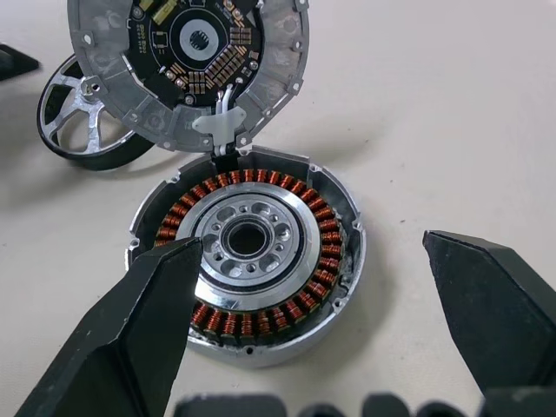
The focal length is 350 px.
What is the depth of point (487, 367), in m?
0.073
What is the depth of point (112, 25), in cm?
12.6
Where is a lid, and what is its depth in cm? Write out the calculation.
Position in the image: (195, 74)
Edges: (86, 77), (301, 77)
Span in pixels = 301 - 86 = 215 px
Physical span ≈ 8.9 cm
Distance = focal length × physical span / span in pixels = 350 × 8.9 / 215 = 14.5 cm
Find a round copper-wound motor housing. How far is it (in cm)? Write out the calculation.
Position in the image: (276, 223)
Edges: (186, 165), (322, 338)
Span in pixels = √((322 - 186)² + (338 - 165)²) = 220 px
Physical span ≈ 9.5 cm
Distance = focal length × physical span / span in pixels = 350 × 9.5 / 220 = 15.1 cm
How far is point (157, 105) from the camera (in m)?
0.144
